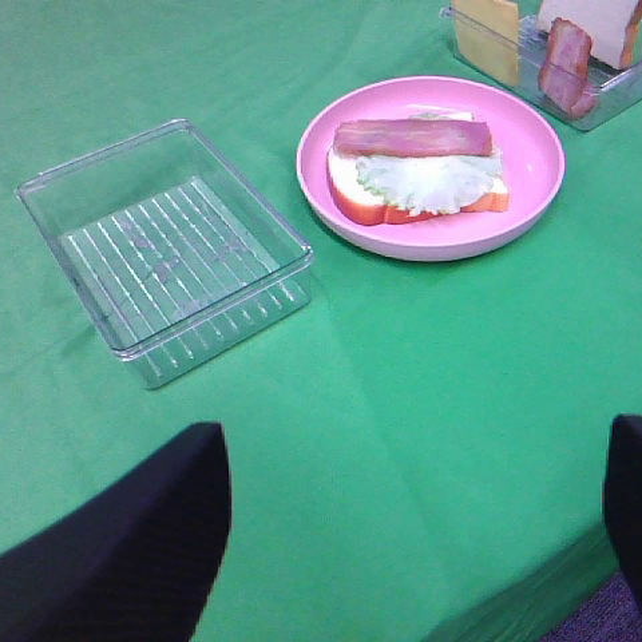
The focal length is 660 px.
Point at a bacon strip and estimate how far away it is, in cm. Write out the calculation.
Location: (407, 137)
Opposite edges: (335, 137), (490, 137)
Apparent span = 490 − 335 = 155 px
Actual span ≈ 12.6 cm
Distance from the camera = focal length × actual span ÷ apparent span = 660 × 12.6 ÷ 155 = 53.7 cm
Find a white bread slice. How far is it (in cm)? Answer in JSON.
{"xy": [609, 20], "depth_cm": 62.8}
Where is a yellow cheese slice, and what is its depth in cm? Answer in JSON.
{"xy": [490, 40], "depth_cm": 61.6}
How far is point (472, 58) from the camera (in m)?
0.651
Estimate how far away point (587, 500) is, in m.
0.372
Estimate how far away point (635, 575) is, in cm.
10.8
